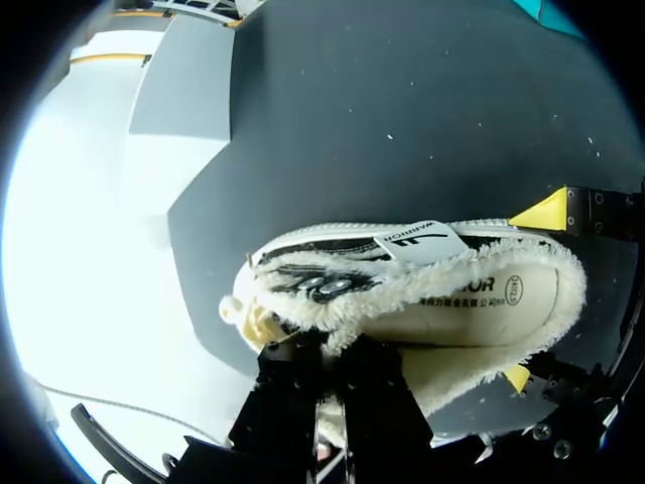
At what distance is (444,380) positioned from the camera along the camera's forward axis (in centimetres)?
7.9

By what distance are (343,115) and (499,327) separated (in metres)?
0.19

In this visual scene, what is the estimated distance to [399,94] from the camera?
0.394ft

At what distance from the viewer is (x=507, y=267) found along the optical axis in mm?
87

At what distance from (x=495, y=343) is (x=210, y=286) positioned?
1.283 ft

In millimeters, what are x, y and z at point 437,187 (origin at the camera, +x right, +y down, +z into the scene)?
(71, -40, 123)

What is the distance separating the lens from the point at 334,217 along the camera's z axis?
17.0 centimetres

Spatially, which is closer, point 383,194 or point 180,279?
point 383,194

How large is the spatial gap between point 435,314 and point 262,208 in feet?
0.62

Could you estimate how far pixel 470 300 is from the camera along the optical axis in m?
0.10

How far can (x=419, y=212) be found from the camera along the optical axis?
5.22 inches

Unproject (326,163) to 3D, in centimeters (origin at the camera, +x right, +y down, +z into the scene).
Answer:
(-0.2, -6.9, 16.5)

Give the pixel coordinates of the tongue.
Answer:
(413, 242)

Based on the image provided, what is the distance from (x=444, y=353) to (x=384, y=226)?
0.297ft

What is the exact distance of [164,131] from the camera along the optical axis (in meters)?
0.15

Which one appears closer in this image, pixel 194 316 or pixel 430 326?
pixel 430 326

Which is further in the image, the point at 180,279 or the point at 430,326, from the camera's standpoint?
the point at 180,279

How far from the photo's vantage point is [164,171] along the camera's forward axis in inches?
9.26
